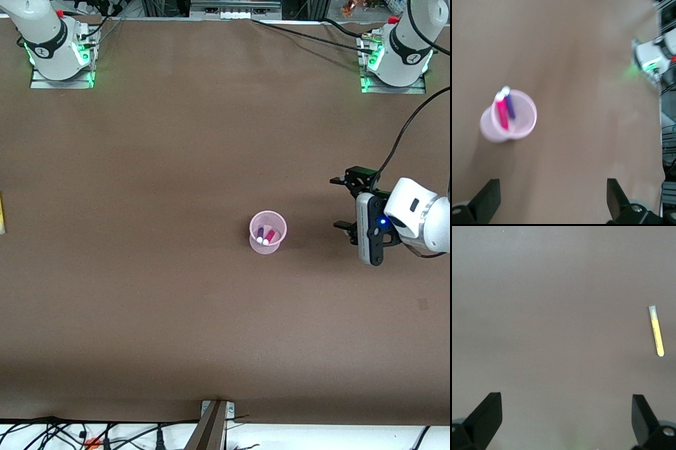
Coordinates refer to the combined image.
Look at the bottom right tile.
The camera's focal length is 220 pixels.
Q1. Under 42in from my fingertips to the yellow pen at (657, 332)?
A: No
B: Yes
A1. B

